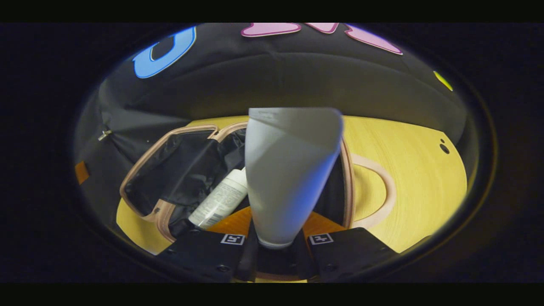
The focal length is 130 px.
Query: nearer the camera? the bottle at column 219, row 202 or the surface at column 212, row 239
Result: It's the surface at column 212, row 239.
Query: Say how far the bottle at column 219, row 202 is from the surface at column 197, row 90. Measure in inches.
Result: Approximately 16.7in.
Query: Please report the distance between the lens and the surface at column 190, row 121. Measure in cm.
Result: That's 52.5cm.
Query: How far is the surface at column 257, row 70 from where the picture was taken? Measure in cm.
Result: Approximately 23.1cm.
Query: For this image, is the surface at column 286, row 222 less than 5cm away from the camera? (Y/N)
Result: N.
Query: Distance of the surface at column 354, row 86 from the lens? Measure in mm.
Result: Roughly 202mm from the viewpoint.
